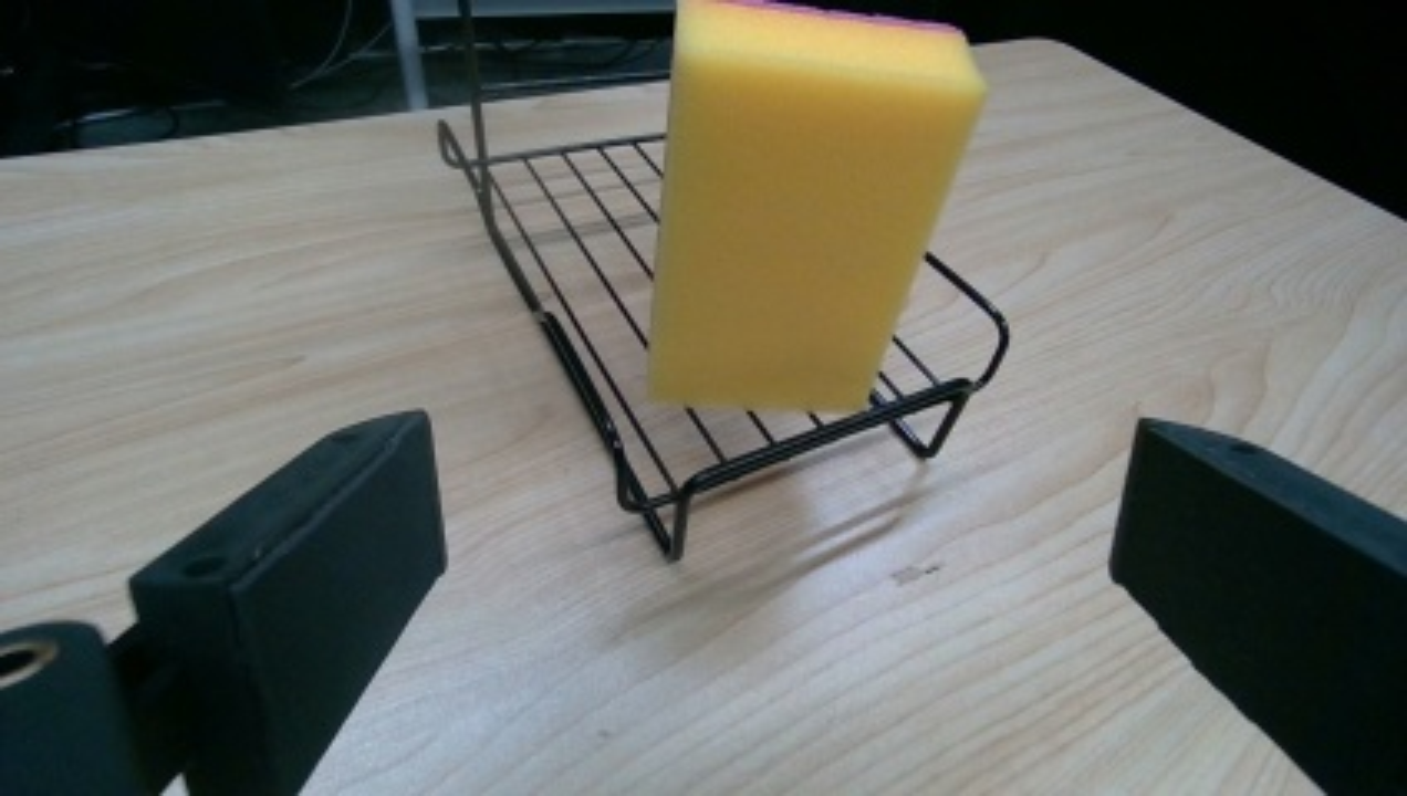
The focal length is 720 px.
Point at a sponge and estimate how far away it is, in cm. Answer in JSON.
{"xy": [824, 97], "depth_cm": 15.5}
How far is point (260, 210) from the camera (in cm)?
32.2
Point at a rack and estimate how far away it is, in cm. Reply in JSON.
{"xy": [569, 197], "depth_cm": 35.7}
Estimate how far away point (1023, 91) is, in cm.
52.5
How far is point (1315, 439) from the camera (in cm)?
30.7
